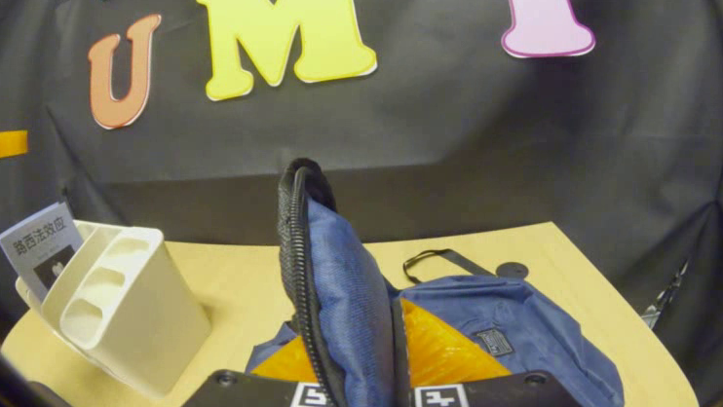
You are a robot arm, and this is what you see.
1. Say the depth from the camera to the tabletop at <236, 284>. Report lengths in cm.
about 54.1 centimeters
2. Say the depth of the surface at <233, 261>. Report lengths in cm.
about 62.1 centimeters
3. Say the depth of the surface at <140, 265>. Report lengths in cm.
about 29.6 centimeters
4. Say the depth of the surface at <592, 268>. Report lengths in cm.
about 42.3 centimeters
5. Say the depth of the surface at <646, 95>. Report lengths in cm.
about 36.5 centimeters
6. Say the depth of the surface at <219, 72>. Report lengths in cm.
about 52.5 centimeters
